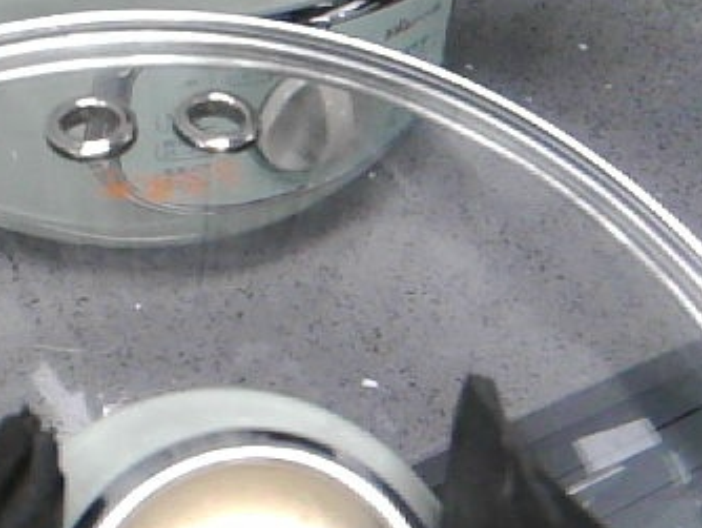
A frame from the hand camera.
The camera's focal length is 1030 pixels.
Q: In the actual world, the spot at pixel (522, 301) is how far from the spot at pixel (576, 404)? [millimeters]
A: 43
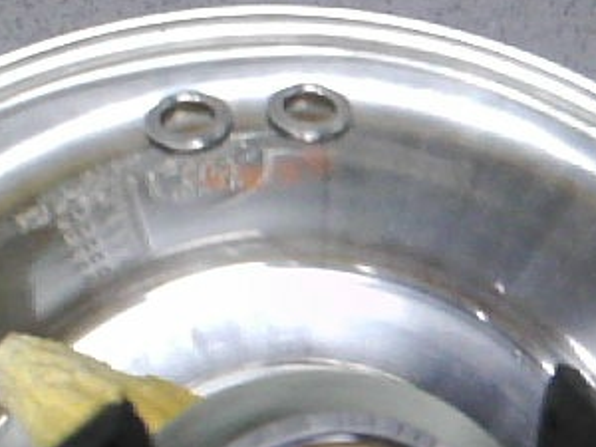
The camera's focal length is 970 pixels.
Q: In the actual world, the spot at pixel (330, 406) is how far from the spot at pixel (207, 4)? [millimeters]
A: 254
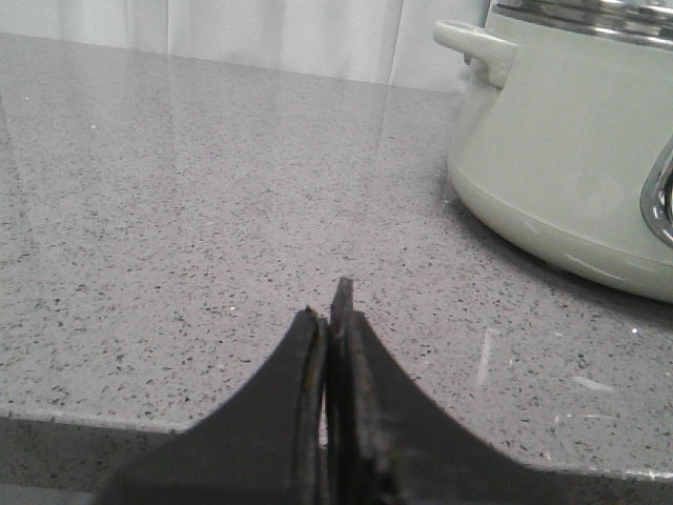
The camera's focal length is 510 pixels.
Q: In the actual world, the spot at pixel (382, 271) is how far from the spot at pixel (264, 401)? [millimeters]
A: 215
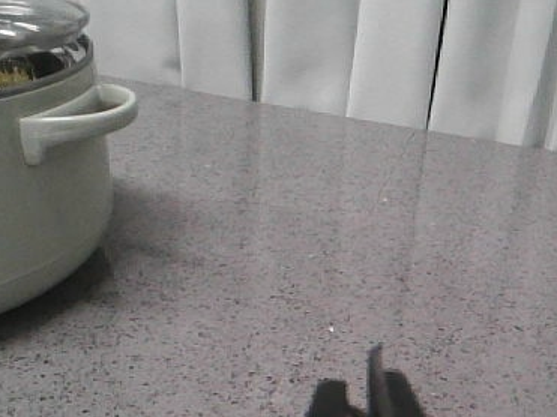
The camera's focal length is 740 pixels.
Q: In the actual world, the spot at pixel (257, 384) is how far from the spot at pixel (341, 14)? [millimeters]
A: 504
